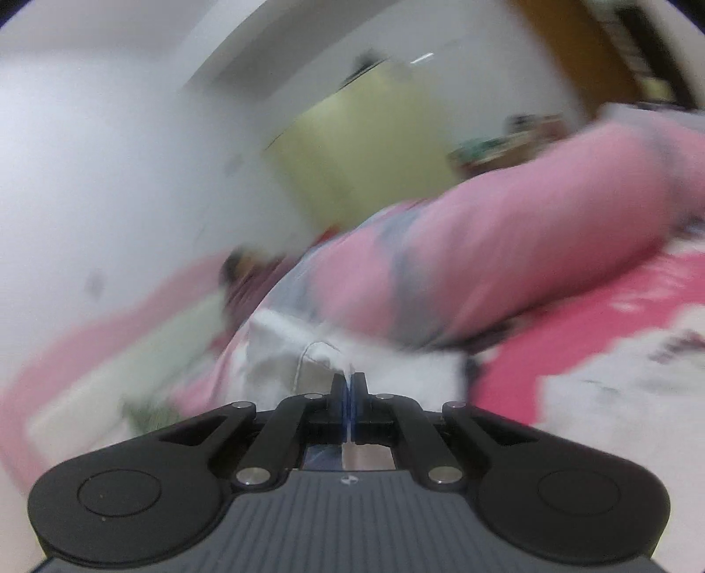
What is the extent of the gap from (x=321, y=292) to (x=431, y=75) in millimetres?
2089

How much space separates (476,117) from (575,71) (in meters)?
0.819

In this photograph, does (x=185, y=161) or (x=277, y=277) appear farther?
(x=185, y=161)

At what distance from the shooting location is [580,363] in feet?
1.343

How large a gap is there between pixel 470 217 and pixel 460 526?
1.876ft

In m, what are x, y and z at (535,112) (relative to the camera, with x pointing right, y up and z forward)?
(1.246, 1.280, 1.694)

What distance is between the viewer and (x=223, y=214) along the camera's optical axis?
1562 mm

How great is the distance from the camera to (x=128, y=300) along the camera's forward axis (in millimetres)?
1026

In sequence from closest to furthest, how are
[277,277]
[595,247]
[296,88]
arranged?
[595,247] → [277,277] → [296,88]

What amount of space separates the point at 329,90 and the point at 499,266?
232.2 cm

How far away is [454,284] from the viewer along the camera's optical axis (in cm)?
57.4

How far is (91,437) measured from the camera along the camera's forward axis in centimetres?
68.8

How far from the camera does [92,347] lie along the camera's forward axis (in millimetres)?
827

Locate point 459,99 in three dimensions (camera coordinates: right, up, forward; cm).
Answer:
(75.6, 140.3, 188.2)

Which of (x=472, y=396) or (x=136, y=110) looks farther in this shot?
(x=136, y=110)

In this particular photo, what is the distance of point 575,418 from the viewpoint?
0.330 metres

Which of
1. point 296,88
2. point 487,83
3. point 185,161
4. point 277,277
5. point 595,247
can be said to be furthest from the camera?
point 296,88

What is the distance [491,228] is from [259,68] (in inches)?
108.27

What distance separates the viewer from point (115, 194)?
110.4 centimetres

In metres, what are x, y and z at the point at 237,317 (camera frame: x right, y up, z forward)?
(-0.414, -0.054, 1.167)

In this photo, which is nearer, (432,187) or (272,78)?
(432,187)

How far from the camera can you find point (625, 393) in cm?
29.9

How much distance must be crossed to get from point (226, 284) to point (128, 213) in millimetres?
550
